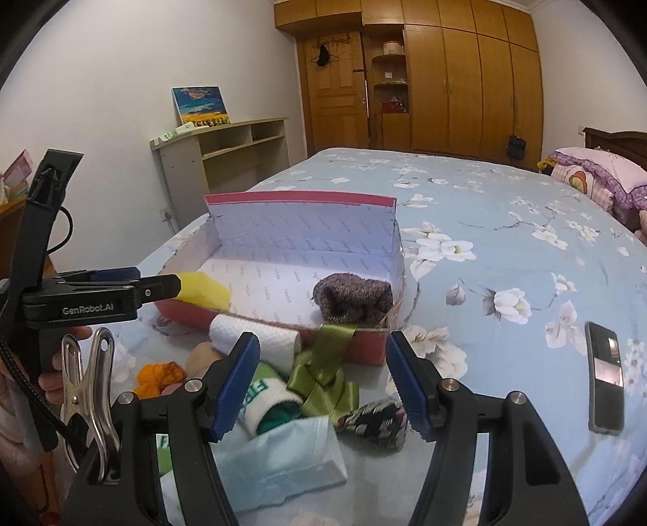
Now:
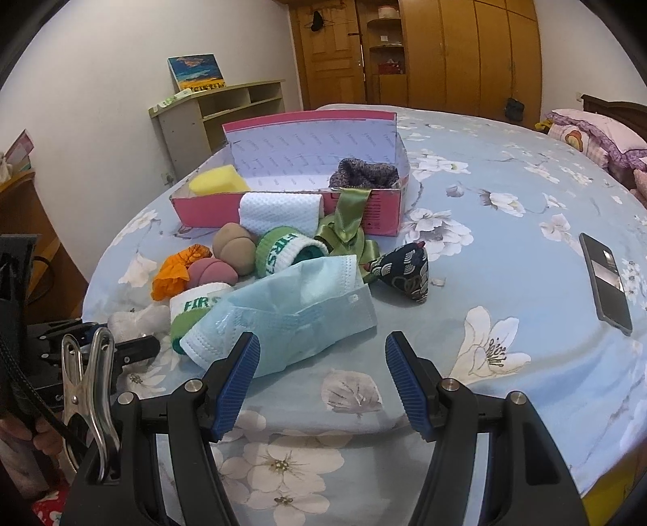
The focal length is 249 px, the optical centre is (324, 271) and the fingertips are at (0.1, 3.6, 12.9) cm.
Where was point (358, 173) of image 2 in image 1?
[342, 302]
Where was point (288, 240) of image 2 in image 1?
[258, 391]
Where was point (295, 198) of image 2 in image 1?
[270, 330]
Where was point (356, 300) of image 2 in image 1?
[323, 469]
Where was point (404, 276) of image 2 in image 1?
[378, 438]
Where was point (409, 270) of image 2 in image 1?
[385, 434]
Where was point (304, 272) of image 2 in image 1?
[272, 441]
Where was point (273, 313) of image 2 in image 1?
[241, 479]
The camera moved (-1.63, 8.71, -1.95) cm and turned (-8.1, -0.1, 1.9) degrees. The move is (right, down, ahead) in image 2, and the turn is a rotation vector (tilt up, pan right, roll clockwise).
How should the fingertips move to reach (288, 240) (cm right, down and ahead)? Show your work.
Same point in image 1: (258, 391)
Lens distortion: too large to triangulate
Depth ~ 18.8 cm
Right of the camera = (x - centre x) * depth / focal length = (288 - 324) * 18.8 / 249 = -2.7 cm
Down from the camera = (y - centre y) * depth / focal length = (240 - 271) * 18.8 / 249 = -2.3 cm
From the fingertips = (right, down, depth) - fingertips = (-2.7, -2.3, 18.8) - (0.1, 3.6, 12.9) = (-2.8, -5.9, 5.9) cm
If I closed now, would that point be between the fingertips? no
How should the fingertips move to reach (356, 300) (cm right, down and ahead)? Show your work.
Same point in image 1: (323, 469)
Lens distortion: too large to triangulate
Depth ~ 15.3 cm
Right of the camera = (x - centre x) * depth / focal length = (356 - 324) * 15.3 / 249 = 2.0 cm
Down from the camera = (y - centre y) * depth / focal length = (300 - 271) * 15.3 / 249 = 1.8 cm
From the fingertips = (right, down, depth) - fingertips = (2.0, 1.8, 15.3) - (0.1, 3.6, 12.9) = (1.9, -1.8, 2.4) cm
If I closed now, would that point be between the fingertips? no
